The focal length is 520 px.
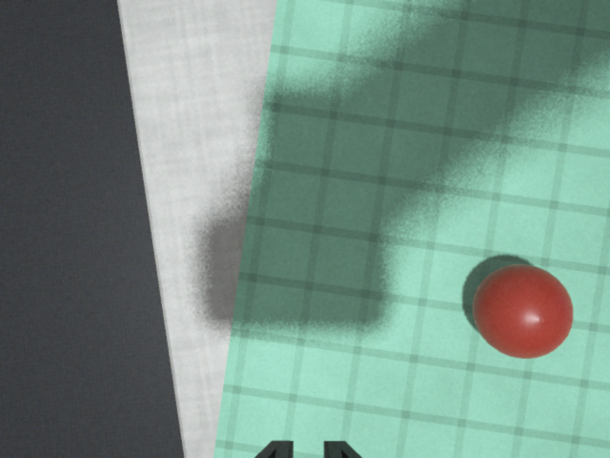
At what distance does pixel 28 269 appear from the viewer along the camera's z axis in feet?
3.426

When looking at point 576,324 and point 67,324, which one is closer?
point 576,324

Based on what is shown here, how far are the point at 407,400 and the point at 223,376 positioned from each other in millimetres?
94

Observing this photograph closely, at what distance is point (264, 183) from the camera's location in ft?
0.857

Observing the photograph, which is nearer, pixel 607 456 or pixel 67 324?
pixel 607 456

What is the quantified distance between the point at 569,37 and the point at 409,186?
107 mm

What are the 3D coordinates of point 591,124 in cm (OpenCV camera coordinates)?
(14.2, -5.2, 25.8)

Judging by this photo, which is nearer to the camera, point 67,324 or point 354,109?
point 354,109

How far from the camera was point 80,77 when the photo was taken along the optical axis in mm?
1034

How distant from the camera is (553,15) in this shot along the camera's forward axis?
0.843 ft

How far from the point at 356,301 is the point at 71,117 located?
95.2cm

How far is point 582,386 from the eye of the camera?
261mm

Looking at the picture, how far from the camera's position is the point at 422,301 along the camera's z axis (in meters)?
0.261

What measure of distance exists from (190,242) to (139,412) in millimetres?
905

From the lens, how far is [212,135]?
26.3 cm

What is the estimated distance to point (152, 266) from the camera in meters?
1.040

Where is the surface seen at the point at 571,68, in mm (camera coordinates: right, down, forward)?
(132, -79, 257)
